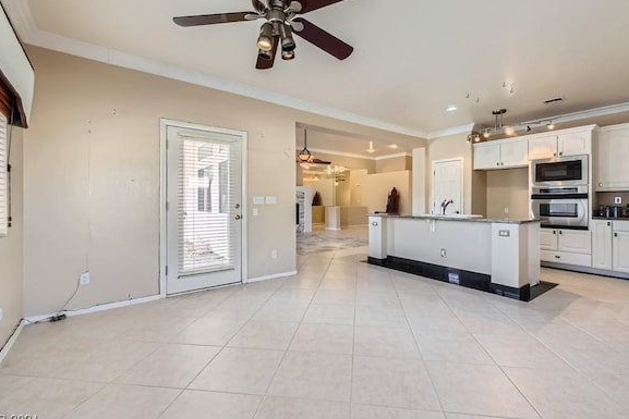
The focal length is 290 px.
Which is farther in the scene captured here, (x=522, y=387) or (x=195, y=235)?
(x=195, y=235)

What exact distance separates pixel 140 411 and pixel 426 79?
4.27 m

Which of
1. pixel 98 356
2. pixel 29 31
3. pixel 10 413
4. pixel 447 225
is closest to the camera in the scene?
pixel 10 413

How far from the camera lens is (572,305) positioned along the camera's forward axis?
311cm

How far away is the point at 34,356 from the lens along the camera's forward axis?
2.28 m

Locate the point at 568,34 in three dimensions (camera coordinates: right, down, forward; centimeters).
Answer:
(242, -167, 259)

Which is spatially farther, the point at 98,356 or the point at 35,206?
the point at 35,206

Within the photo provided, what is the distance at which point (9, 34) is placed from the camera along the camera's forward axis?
1979mm

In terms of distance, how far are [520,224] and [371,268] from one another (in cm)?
236

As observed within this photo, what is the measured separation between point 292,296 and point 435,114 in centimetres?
407

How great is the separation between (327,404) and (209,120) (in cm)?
343

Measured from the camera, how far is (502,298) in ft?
11.1

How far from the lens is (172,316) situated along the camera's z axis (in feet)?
9.90

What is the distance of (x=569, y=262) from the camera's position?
4581 mm

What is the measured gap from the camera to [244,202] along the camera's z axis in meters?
4.09

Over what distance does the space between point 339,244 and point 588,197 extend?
5.11 m

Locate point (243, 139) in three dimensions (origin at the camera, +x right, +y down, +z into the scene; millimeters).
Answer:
(-981, -983, 4059)

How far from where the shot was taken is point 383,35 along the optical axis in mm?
2724

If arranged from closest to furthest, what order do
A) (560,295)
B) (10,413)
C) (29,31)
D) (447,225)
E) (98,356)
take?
(10,413) → (98,356) → (29,31) → (560,295) → (447,225)

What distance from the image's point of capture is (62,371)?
2.08 meters

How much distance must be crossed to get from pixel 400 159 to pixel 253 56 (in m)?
7.97

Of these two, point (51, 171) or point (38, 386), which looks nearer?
point (38, 386)

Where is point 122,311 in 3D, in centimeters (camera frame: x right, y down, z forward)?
(-200, 107, 315)
